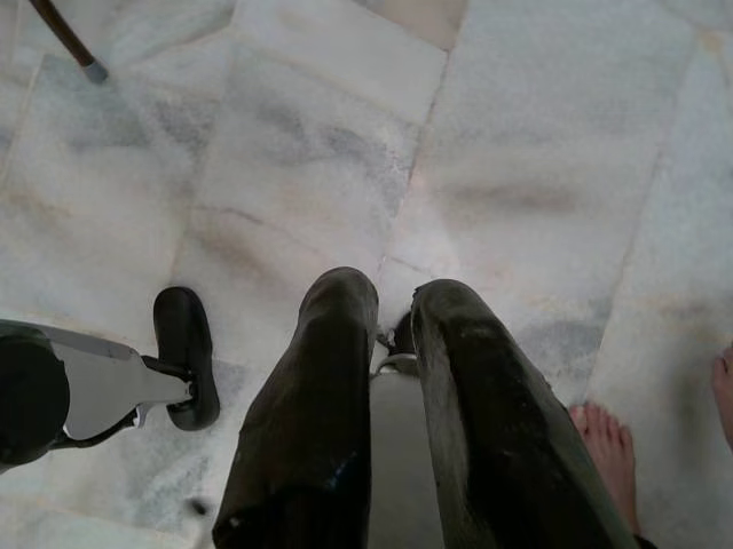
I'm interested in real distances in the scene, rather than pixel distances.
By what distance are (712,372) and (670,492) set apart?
7.29 inches

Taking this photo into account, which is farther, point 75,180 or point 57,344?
point 75,180

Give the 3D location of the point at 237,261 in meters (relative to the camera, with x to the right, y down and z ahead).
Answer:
(-0.180, -0.012, 0.657)

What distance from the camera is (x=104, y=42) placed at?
67.0cm

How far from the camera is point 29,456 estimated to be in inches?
12.42

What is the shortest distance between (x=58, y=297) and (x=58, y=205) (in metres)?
0.133

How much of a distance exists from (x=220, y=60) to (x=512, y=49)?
423 mm

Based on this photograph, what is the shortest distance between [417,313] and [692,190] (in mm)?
746

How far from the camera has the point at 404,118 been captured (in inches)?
26.12

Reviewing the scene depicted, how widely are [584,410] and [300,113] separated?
22.93 inches

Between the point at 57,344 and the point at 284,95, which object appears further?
the point at 284,95

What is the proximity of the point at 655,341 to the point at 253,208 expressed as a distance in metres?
0.603

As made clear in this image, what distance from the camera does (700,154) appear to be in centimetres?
66.6

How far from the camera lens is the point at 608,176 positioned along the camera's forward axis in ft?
2.177

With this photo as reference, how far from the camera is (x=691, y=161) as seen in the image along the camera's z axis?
2.183 ft

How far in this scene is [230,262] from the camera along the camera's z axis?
0.657m

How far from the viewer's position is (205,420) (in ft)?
2.035

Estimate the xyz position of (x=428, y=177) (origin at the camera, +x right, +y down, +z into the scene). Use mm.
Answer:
(92, -131, 661)

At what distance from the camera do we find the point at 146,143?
66.4cm

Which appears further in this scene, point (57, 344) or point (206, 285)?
point (206, 285)

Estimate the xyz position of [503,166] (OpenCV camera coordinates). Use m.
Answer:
(0.199, -0.148, 0.662)
